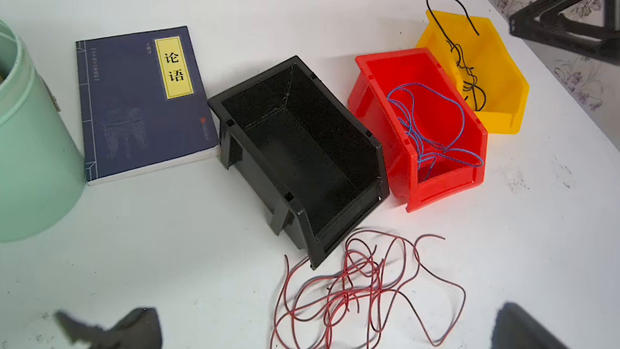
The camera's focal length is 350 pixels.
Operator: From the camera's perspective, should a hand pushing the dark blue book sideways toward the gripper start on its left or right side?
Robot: Left.
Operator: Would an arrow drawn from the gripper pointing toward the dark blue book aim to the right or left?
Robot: Left.
